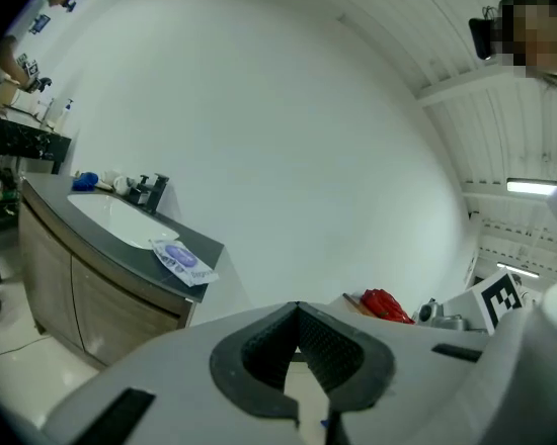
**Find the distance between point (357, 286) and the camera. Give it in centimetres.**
100.8

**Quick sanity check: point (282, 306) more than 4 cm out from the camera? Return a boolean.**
true

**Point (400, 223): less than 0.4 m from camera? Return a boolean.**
false

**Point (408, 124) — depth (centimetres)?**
95.6

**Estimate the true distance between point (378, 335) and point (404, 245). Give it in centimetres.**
149.3

